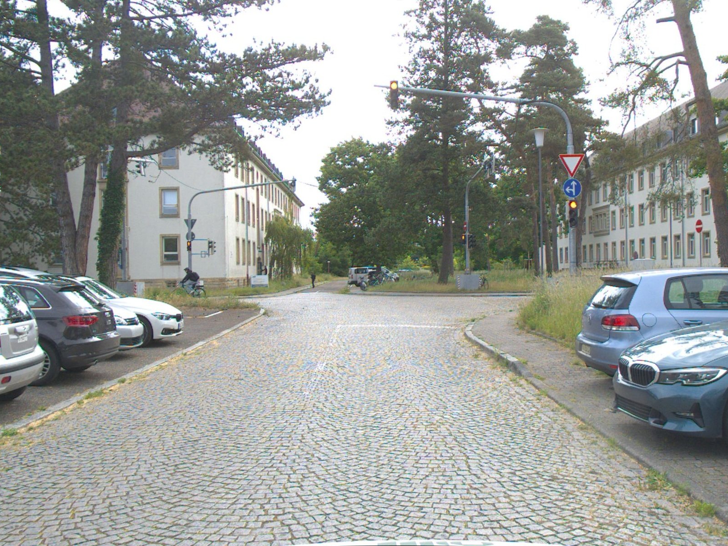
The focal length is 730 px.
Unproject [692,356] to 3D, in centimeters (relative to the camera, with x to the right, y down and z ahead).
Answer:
(279, 68, 614)

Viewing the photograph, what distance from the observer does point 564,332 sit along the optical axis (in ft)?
46.0

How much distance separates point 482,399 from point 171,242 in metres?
54.1

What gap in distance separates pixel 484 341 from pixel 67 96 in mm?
16847

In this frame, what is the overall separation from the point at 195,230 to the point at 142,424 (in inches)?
1990

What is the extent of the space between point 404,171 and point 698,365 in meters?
44.4

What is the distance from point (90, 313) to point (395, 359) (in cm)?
492

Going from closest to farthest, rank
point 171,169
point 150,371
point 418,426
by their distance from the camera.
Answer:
point 418,426 < point 150,371 < point 171,169

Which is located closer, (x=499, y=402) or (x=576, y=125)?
(x=499, y=402)

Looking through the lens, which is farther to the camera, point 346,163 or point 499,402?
point 346,163

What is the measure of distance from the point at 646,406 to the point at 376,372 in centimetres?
505

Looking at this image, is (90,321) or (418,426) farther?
(90,321)

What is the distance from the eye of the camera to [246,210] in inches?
2613

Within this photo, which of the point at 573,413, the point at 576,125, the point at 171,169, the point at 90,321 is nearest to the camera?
the point at 573,413

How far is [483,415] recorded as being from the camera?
7804 millimetres

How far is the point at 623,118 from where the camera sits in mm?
27909

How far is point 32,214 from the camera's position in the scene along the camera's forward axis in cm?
5377

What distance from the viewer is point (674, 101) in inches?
1075

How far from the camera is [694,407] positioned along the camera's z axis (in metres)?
6.00

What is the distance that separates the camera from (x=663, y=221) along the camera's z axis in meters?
71.2

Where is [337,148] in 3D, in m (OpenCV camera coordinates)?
(-2.33, -10.67, 66.31)

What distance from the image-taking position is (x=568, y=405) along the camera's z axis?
8373 mm

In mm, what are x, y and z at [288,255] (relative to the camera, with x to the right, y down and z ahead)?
(-7792, -1757, 75991)
